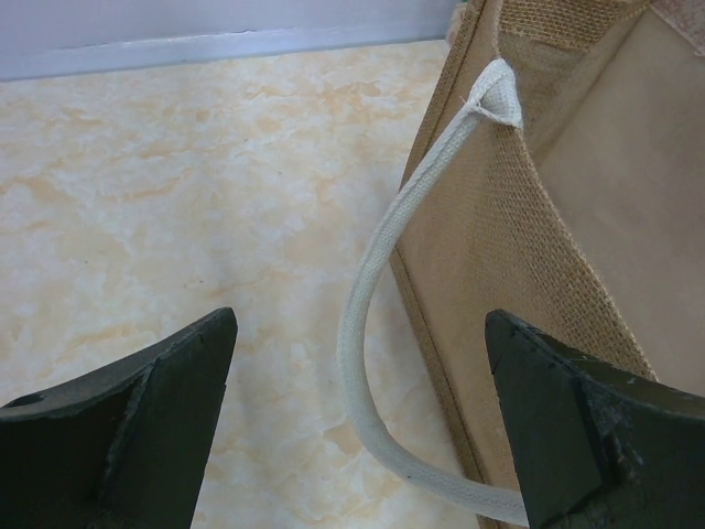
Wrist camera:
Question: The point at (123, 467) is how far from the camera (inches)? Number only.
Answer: 3.2

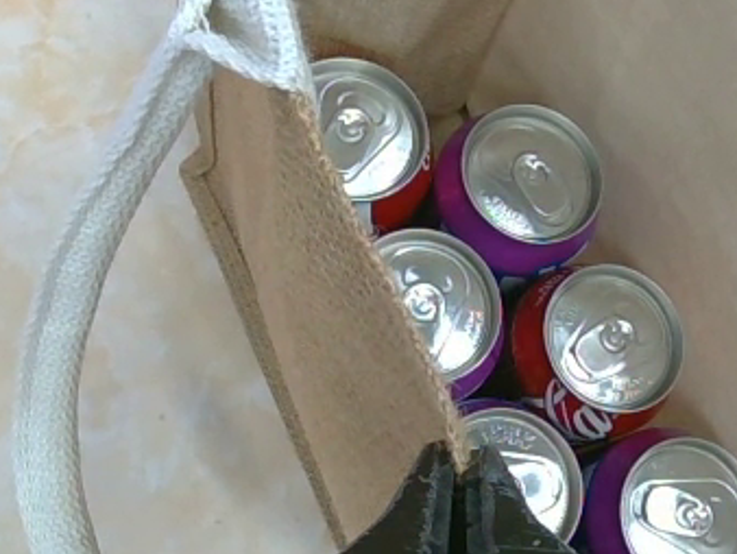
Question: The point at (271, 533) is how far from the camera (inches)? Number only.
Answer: 14.2

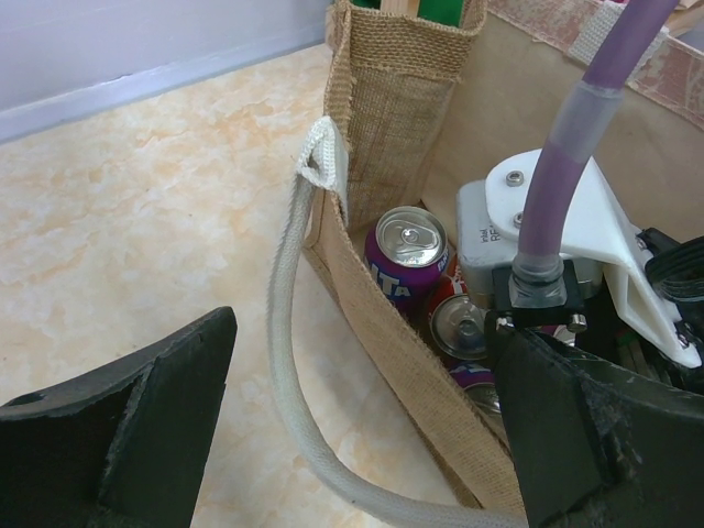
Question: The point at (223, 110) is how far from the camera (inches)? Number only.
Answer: 20.5

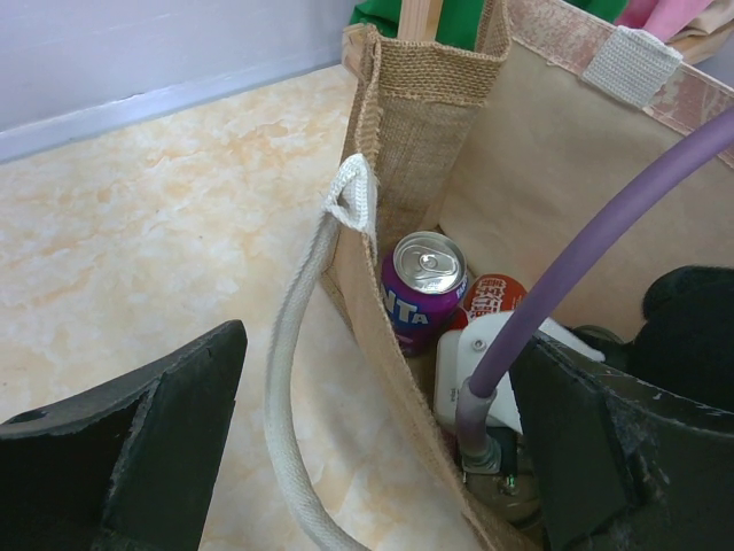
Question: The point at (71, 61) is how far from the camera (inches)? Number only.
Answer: 18.8

